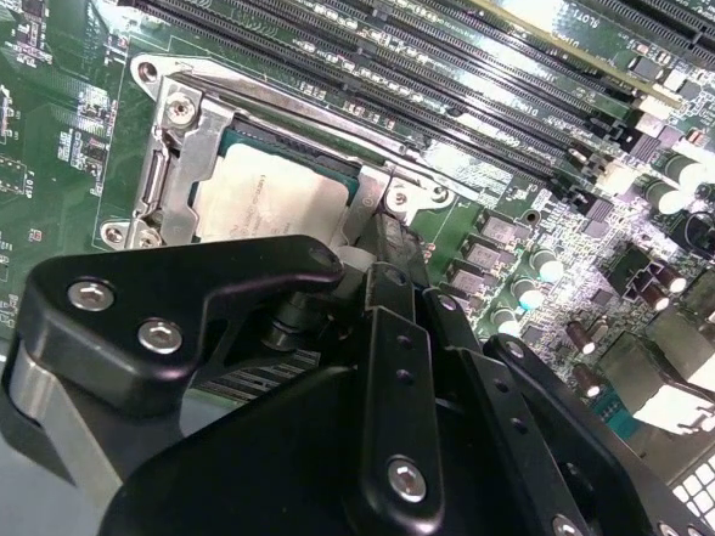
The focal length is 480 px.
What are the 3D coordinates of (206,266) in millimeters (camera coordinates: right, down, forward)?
(-28, 0, 88)

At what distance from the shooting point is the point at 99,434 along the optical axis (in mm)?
63

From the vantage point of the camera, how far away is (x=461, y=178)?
155mm

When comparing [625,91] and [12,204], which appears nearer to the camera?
[625,91]

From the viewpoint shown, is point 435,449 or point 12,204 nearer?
point 435,449

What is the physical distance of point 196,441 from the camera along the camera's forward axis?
6.3 cm

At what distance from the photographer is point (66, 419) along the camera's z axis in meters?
0.07

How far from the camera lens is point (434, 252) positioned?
168 millimetres

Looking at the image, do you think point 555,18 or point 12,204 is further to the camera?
point 12,204

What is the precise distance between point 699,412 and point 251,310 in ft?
0.53

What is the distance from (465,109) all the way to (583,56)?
35 mm

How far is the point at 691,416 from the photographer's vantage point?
16.5 cm

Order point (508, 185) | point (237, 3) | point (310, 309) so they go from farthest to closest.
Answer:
point (508, 185)
point (237, 3)
point (310, 309)

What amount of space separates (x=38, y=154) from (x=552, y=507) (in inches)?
6.66

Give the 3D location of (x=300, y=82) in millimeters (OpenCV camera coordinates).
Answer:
(-16, -54, 139)

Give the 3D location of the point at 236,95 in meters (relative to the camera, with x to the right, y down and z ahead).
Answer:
(-0.035, -0.050, 0.140)

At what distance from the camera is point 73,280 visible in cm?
7.1

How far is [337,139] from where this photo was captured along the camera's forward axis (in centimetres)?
14.7

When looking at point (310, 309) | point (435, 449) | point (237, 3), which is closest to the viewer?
point (435, 449)

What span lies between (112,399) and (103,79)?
0.11 meters

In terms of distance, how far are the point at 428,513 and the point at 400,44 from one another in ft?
0.39

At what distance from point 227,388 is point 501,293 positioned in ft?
0.38

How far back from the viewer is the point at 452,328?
0.12 m
